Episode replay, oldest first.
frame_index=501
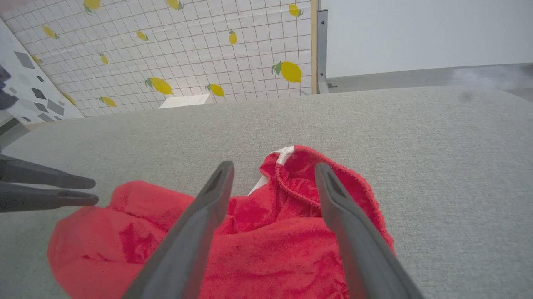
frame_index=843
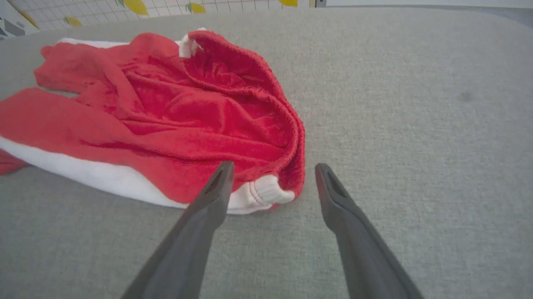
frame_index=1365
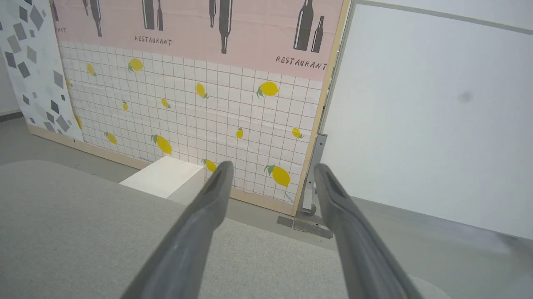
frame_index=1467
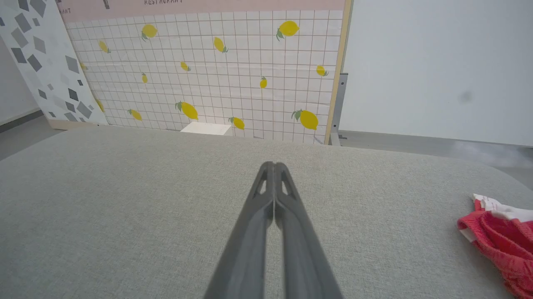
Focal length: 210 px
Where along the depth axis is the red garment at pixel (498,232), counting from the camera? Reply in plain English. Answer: Relative to the camera, the red garment at pixel (498,232) sits at a depth of 8.8 in.
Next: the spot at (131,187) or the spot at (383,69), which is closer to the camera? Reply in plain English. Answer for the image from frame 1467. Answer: When the spot at (131,187) and the spot at (383,69) are compared by distance to the camera, the closer is the spot at (131,187).
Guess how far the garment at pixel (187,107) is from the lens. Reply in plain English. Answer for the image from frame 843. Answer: Along the camera's viewing axis, the garment at pixel (187,107) is 6.5 in out.
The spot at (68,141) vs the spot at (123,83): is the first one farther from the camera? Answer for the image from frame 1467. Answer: Nope.
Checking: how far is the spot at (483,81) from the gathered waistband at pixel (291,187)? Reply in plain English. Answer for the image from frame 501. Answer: The vector from the spot at (483,81) to the gathered waistband at pixel (291,187) has a length of 51.0 in.
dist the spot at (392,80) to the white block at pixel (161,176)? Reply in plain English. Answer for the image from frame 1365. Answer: The straight-line distance between the spot at (392,80) and the white block at pixel (161,176) is 40.4 in.
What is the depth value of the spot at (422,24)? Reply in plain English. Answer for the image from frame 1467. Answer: Seen from the camera, the spot at (422,24) lies at a depth of 31.6 in.
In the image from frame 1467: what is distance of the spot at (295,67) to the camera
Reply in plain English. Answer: The spot at (295,67) lies at roughly 32.1 in from the camera.
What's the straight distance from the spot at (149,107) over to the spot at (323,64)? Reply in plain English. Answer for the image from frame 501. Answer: The distance from the spot at (149,107) to the spot at (323,64) is 34.4 in.
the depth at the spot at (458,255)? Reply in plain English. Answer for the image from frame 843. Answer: The depth of the spot at (458,255) is 4.7 in.
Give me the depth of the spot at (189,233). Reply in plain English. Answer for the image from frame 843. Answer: The photo places the spot at (189,233) at a depth of 2.6 in.
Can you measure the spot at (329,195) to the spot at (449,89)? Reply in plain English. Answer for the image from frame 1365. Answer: Measured point to point, the spot at (329,195) and the spot at (449,89) are 38.6 in apart.
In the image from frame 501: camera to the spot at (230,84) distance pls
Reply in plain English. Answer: From the lens, the spot at (230,84) is about 35.1 in away.
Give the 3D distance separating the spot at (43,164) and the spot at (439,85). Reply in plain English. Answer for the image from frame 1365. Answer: Measured in 3D, the distance from the spot at (43,164) to the spot at (439,85) is 51.1 in.
